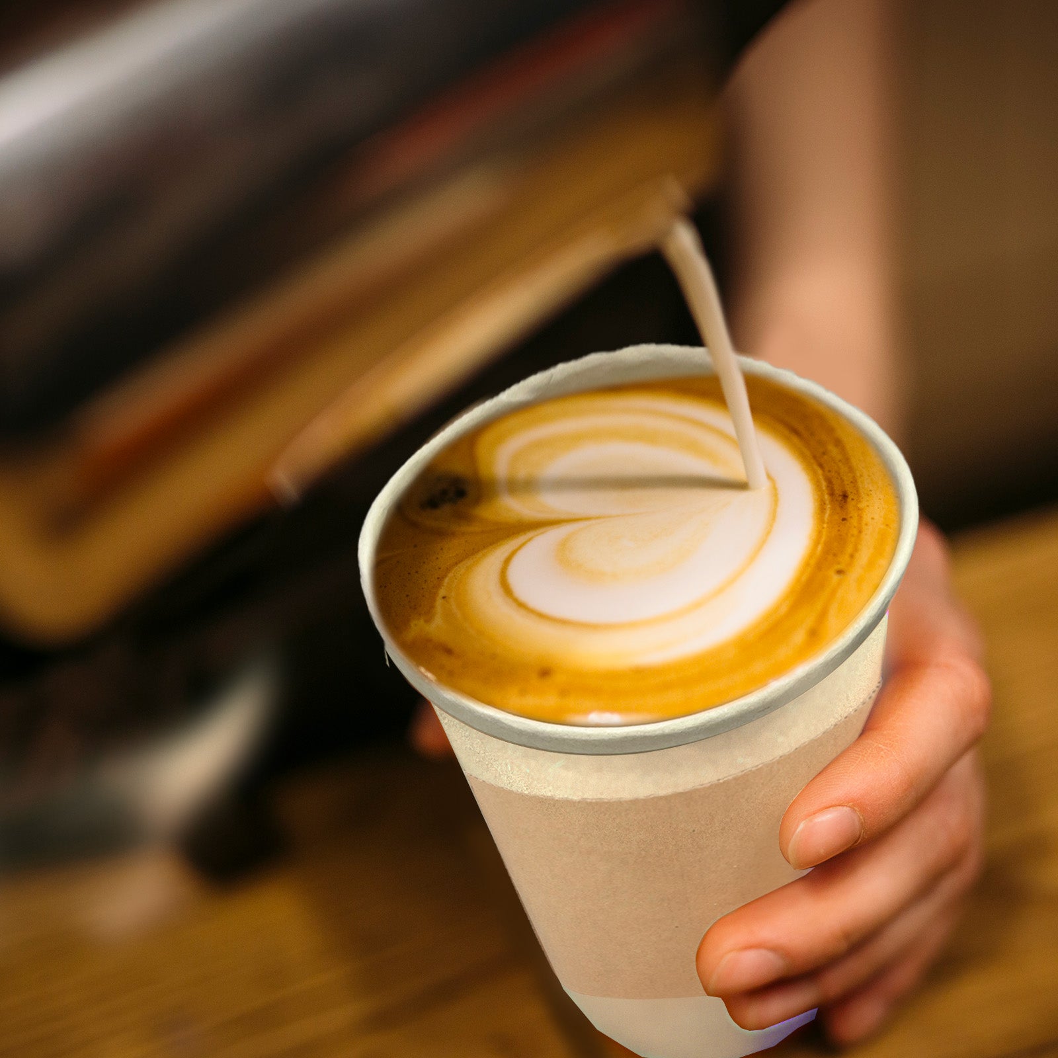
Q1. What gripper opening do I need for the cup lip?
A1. ~9.0 cm

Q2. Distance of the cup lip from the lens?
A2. ~22.8 cm

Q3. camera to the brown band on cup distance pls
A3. ~24.4 cm

